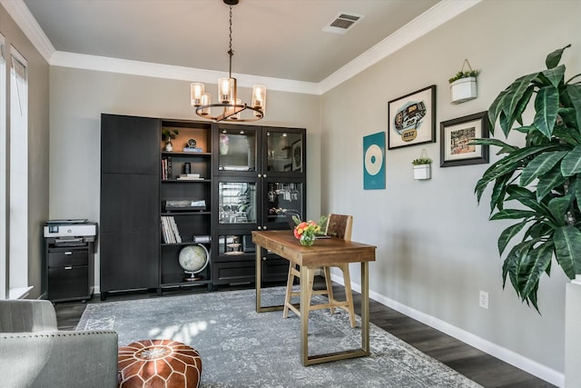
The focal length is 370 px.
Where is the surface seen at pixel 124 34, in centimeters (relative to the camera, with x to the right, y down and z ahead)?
(-166, -160, 367)

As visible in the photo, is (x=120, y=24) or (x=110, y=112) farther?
(x=110, y=112)

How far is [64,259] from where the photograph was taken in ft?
12.8

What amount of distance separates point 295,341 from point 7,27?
3441 mm

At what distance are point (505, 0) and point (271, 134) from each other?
290cm

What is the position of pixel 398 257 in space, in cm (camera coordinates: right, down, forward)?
(109, 64, 373)

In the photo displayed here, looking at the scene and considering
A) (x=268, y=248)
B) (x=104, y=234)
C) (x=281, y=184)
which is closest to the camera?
(x=268, y=248)

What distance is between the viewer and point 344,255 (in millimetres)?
2504

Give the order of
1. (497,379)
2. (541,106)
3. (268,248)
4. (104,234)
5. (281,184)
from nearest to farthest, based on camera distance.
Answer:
(541,106)
(497,379)
(268,248)
(104,234)
(281,184)

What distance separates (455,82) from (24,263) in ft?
13.6

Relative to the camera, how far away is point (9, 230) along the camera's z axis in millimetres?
3246

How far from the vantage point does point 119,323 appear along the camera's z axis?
324 cm

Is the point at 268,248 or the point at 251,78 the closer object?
the point at 268,248

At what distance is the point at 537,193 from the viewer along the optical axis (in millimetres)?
1581

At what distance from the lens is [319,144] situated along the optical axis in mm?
5422

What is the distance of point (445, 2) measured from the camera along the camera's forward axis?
301 cm

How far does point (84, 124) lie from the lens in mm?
4312

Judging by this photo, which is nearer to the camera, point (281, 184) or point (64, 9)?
point (64, 9)

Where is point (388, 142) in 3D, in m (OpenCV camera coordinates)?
(1.03, -0.54, 3.87)

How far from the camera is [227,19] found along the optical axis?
11.0 feet

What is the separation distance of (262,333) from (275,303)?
0.89 metres

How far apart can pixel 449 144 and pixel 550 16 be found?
107cm

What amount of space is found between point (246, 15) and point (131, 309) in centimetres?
301
